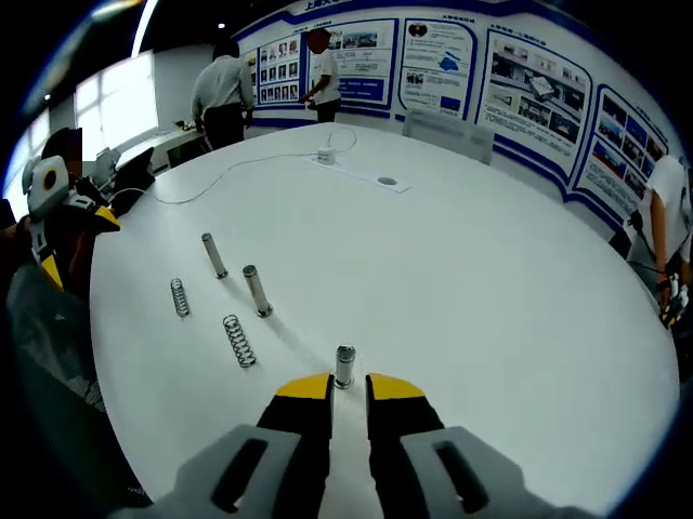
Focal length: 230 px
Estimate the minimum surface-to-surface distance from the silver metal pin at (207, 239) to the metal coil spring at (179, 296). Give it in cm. 4 centimeters.
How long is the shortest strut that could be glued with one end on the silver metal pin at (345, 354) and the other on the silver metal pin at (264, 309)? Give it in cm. 9 centimeters.
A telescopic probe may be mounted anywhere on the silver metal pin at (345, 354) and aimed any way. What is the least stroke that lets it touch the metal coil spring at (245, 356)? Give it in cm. 7 centimeters.
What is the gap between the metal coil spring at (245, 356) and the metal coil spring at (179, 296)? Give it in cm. 5 centimeters.
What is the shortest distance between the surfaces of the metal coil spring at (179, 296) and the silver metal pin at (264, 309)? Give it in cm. 8 centimeters.
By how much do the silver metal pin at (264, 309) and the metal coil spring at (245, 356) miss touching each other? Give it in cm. 2 centimeters.
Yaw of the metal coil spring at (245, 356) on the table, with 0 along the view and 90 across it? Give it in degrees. 37°.
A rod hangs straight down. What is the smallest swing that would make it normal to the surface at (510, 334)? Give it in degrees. 0°.
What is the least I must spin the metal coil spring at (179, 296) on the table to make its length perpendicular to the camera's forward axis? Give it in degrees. 49°.
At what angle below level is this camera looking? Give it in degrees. 42°.
